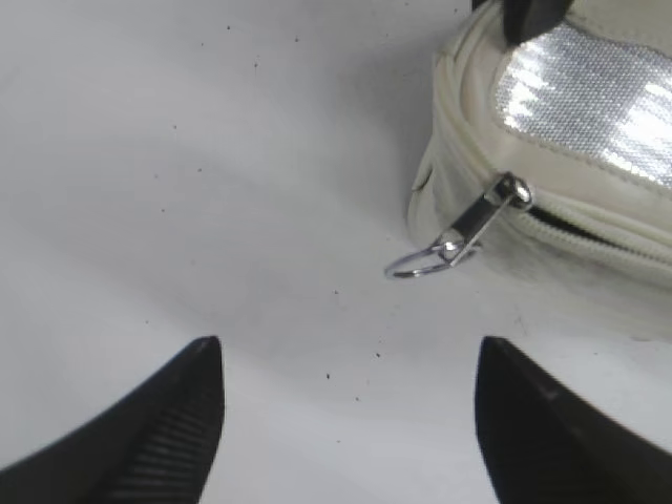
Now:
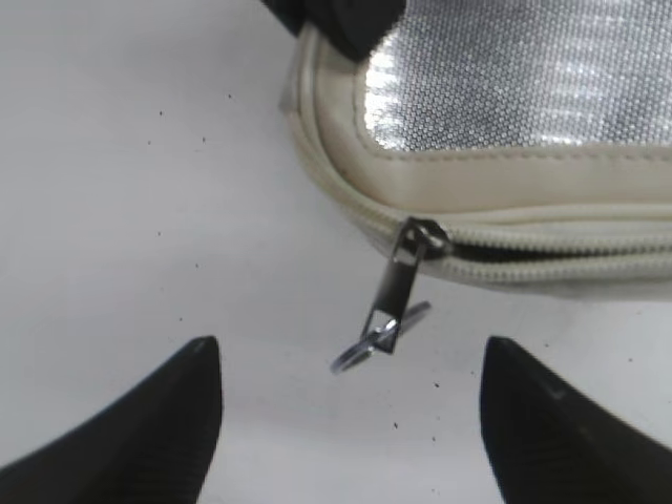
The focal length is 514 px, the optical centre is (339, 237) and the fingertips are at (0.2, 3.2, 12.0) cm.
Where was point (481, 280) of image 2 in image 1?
[541, 239]
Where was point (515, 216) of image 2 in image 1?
[580, 207]
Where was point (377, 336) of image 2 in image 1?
[445, 251]
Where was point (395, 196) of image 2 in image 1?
[495, 156]
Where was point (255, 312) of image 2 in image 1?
[243, 228]
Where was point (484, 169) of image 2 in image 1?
[568, 165]
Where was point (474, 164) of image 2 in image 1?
[561, 158]
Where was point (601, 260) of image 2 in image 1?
[634, 256]
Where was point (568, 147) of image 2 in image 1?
[632, 175]
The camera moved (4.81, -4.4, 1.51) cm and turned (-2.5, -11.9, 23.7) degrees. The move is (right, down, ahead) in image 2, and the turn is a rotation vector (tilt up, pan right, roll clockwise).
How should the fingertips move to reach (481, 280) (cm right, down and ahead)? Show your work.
Match in image 1: (541, 239)
Lens distortion: small
With the camera's turn undone = (541, 239) rotated by (2.5, 11.9, -23.7) degrees = (652, 102)
Shift in y = 102 - 280 = -178 px
Pixels from centre = 102 - 237 = -135 px
Depth = (focal length * move down - pixels from centre * move ahead) / shift = (514 * (-4.4) - (-135) * 1.51) / (-178) = (-2261.6 - (-203.85)) / (-178) = -2057.75 / (-178) = 11.6 cm
Right of the camera = (x - centre x) * depth / focal length = (481 - 339) * 11.6 / 514 = 3.2 cm
Down from the camera = (y - centre y) * depth / focal length = (280 - 237) * 11.6 / 514 = 1.0 cm
Offset = (right, down, depth) - fingertips = (3.2, 1.0, 11.6) - (0.2, 3.2, 12.0) = (3.0, -2.2, -0.4) cm
Between the fingers? no
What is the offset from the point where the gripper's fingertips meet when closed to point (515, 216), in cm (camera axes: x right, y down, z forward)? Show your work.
Match in image 1: (580, 207)
Lens distortion: small
With the camera's turn undone = (580, 207) rotated by (2.5, 11.9, -23.7) degrees = (682, 49)
Shift in x = 682 - 515 = 167 px
Pixels from centre = 682 - 339 = 343 px
Depth = (focal length * move right - pixels from centre * move ahead) / shift = (514 * 4.81 - 343 * 1.51) / 167 = (2472.34 - 517.93) / 167 = 1954.41 / 167 = 11.7 cm
Right of the camera = (x - centre x) * depth / focal length = (515 - 339) * 11.7 / 514 = 4.0 cm
Down from the camera = (y - centre y) * depth / focal length = (216 - 237) * 11.7 / 514 = -0.5 cm
Offset = (right, down, depth) - fingertips = (4.0, -0.5, 11.7) - (0.2, 3.2, 12.0) = (3.8, -3.7, -0.3) cm
Between the fingers? no
